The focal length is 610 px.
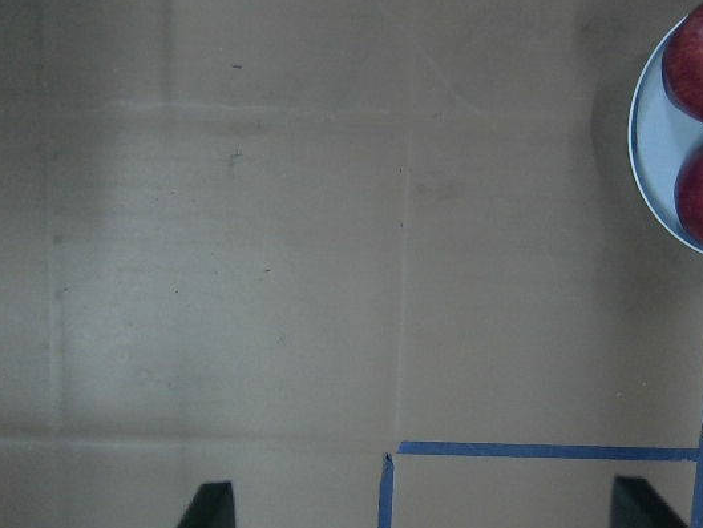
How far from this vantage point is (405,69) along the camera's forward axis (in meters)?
0.423

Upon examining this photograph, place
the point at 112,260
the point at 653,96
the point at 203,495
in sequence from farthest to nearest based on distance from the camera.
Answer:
the point at 112,260
the point at 653,96
the point at 203,495

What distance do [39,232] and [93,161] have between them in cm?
6.4

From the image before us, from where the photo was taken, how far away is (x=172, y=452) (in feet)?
1.505

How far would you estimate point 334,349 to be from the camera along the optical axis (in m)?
0.446

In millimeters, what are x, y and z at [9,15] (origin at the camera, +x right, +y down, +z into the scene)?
(-231, -168, 425)

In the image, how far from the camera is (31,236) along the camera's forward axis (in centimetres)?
44.2

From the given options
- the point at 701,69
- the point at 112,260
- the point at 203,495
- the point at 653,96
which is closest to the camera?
the point at 203,495

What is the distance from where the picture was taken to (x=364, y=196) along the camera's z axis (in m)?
0.434

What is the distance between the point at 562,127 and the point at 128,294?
0.329 m

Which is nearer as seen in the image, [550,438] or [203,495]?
[203,495]

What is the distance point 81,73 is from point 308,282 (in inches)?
8.30

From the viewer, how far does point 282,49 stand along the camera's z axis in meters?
0.424

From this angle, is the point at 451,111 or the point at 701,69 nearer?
the point at 701,69

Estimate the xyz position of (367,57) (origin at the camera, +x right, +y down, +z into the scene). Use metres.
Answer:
(0.011, -0.142, 0.423)

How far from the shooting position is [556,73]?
1.378 ft

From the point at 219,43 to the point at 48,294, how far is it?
215mm

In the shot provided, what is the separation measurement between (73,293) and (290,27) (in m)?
0.241

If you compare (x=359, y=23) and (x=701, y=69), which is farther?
(x=359, y=23)

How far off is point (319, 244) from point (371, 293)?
51 mm

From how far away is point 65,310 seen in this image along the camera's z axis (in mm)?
448

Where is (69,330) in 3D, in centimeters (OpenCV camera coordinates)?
(-20.2, 4.8, 45.0)

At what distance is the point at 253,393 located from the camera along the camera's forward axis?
1.482 feet
